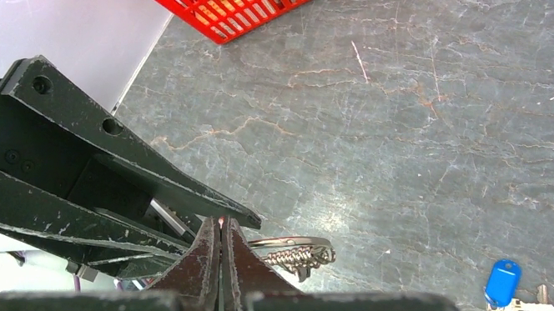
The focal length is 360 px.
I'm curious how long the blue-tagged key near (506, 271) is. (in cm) Around 5.0 cm.
